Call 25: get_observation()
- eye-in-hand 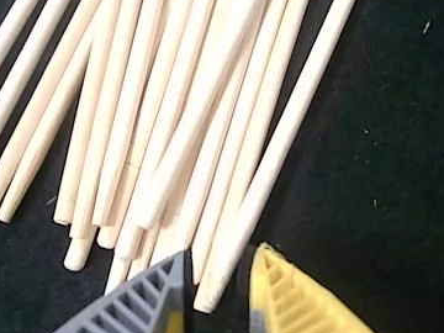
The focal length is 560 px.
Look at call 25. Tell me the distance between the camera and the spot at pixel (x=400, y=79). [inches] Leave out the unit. 6
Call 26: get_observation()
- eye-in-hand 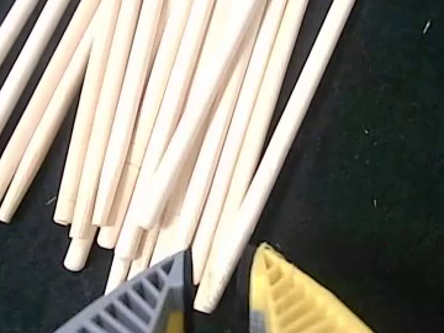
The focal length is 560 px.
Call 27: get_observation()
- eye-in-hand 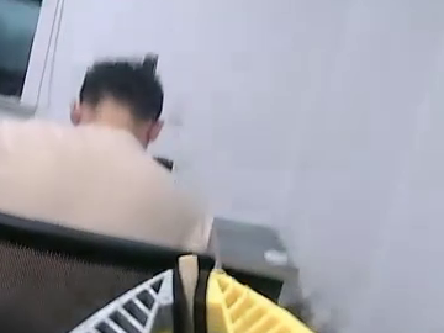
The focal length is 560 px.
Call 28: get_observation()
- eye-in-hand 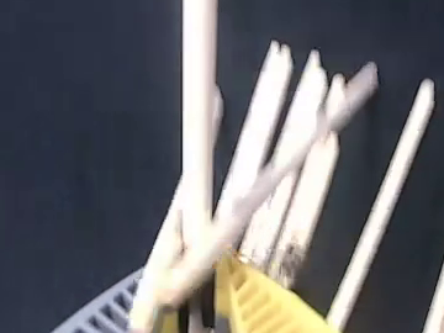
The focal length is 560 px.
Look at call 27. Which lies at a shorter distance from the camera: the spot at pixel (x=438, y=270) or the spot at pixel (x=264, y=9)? spot at pixel (x=438, y=270)
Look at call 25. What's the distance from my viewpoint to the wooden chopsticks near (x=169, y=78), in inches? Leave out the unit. 6
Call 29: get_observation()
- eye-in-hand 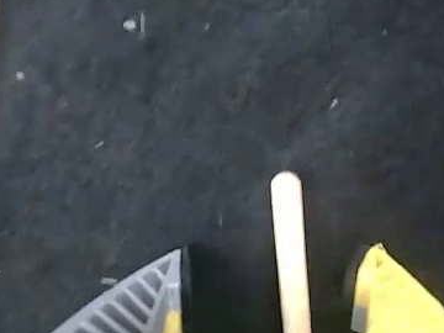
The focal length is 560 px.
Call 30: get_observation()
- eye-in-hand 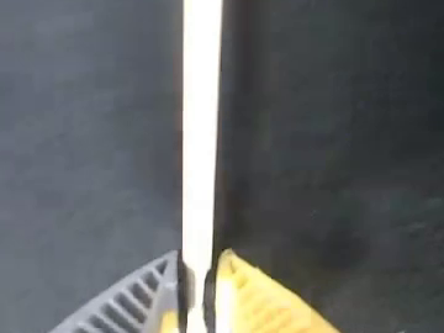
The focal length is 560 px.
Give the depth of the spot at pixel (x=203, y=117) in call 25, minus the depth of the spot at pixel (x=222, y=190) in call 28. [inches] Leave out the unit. -3
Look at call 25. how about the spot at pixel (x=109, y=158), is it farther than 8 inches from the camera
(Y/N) N
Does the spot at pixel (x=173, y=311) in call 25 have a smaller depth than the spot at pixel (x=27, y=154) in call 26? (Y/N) Y
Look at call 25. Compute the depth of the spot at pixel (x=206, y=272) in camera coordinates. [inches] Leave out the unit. 6
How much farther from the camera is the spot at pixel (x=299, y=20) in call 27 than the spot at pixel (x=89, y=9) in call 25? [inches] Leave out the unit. 88
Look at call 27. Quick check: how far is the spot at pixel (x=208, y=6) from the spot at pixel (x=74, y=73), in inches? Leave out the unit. 26
